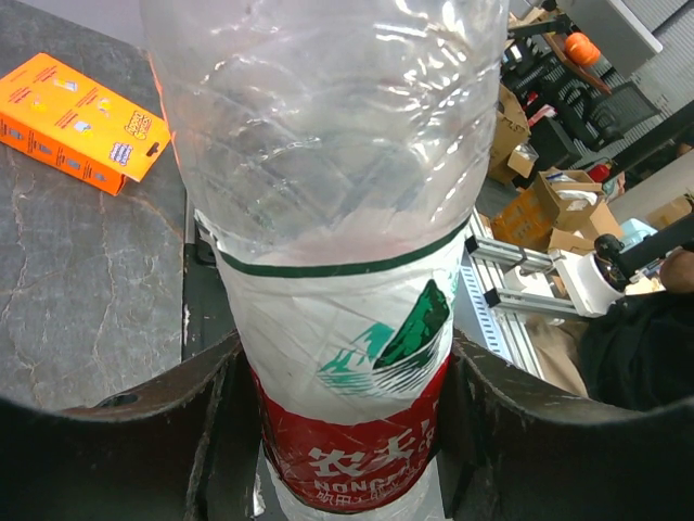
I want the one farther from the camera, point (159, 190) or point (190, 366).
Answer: point (159, 190)
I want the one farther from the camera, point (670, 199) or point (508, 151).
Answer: point (670, 199)
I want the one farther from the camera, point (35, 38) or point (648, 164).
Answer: point (648, 164)
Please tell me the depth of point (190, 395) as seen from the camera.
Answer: 8 centimetres
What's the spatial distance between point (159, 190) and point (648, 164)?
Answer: 456 centimetres
